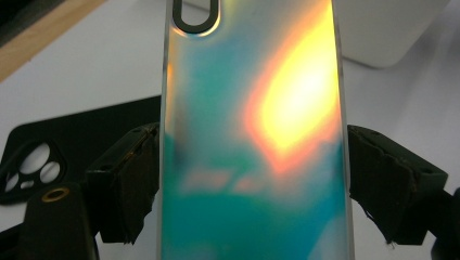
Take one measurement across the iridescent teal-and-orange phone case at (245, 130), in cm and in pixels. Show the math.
Actual span ≈ 6.5 cm
Edges: (162, 130), (345, 130)
Apparent span = 345 − 162 = 183 px
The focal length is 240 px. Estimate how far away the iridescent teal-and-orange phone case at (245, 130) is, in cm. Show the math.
Depth = focal length × actual span / apparent span = 240 × 6.5 / 183 = 8.5 cm
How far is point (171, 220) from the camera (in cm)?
7.8
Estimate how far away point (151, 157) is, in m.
0.083
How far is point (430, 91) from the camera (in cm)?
21.1
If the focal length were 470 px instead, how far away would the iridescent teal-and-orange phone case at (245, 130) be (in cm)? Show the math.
Depth = focal length × actual span / apparent span = 470 × 6.5 / 183 = 16.7 cm
